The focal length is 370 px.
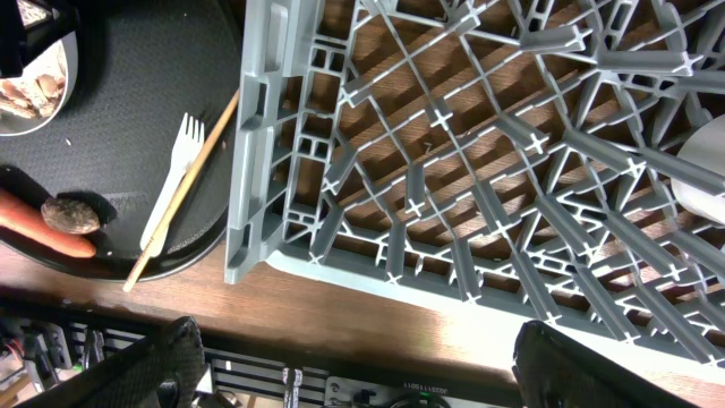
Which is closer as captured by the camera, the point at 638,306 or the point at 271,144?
the point at 271,144

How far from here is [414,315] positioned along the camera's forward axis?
364 millimetres

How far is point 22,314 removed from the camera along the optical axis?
408mm

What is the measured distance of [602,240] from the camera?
290 millimetres

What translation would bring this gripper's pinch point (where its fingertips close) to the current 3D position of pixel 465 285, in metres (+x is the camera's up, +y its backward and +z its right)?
(-0.020, -0.152, 0.071)

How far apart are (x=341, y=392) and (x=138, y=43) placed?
370mm

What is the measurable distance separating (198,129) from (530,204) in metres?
0.288

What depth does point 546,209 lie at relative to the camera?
0.275 m

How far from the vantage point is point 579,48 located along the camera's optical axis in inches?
7.20

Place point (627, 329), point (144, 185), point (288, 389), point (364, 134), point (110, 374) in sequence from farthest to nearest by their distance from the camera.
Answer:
point (288, 389) > point (144, 185) > point (364, 134) > point (627, 329) > point (110, 374)

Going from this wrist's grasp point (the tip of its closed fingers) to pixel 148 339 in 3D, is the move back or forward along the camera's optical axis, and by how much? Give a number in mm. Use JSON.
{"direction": "back", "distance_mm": 19}

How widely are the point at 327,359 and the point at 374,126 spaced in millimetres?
256

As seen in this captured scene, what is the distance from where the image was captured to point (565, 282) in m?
0.307

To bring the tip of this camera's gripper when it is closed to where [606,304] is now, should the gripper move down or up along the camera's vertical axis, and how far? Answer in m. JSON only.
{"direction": "down", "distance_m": 0.037}

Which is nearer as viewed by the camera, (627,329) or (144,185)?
(627,329)

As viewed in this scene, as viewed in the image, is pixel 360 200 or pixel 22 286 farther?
pixel 22 286

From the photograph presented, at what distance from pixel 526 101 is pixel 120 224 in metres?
0.390

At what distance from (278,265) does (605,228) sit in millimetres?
269

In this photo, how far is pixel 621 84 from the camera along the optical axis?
24.9 cm

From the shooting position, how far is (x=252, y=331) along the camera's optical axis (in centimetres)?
40.2

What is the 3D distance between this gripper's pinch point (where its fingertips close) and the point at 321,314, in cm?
29.8

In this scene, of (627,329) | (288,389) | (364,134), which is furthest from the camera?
(288,389)

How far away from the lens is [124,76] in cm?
31.0

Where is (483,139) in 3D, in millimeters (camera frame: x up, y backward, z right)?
(50, -290, 98)

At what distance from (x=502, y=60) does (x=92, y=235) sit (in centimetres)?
41.8

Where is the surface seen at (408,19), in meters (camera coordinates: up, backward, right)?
(0.126, -0.253, 0.034)

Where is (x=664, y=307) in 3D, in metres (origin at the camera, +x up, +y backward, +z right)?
(-0.079, -0.277, 0.232)
